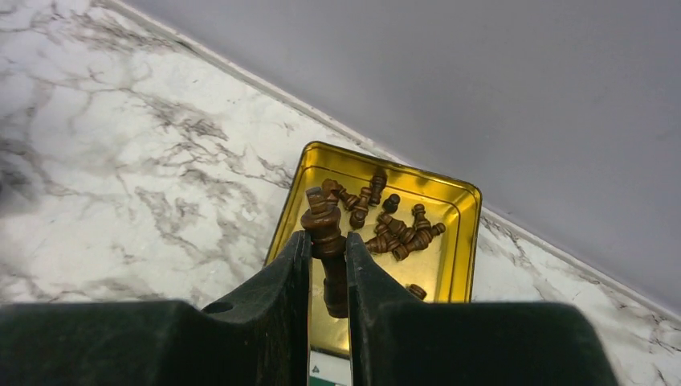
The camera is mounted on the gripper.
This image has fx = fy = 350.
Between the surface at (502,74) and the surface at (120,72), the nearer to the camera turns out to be the surface at (502,74).
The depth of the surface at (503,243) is 0.360 m.
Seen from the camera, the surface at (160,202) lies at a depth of 0.339 m.
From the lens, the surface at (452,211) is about 0.361 m away.
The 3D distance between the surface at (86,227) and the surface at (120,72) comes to 0.183 m.
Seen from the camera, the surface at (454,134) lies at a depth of 0.324 m.
